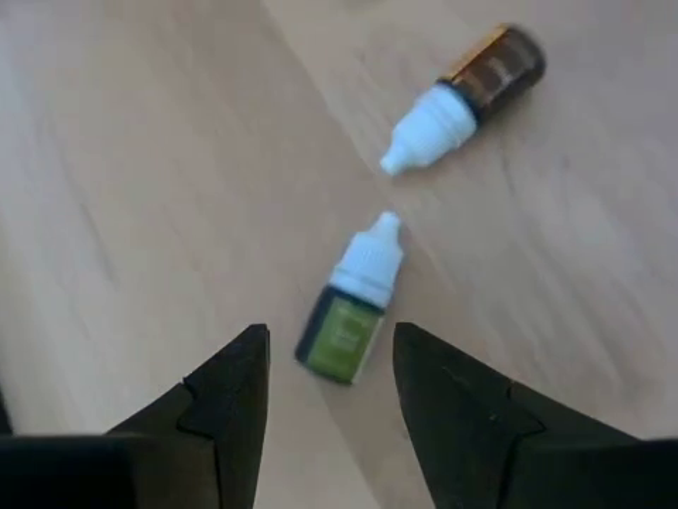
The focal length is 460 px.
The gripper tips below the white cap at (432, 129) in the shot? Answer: yes
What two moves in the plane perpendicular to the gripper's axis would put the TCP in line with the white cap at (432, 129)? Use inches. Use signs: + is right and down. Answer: [1.2, -1.8]
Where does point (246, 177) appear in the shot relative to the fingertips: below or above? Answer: above
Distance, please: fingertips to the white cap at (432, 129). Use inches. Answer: 2.5
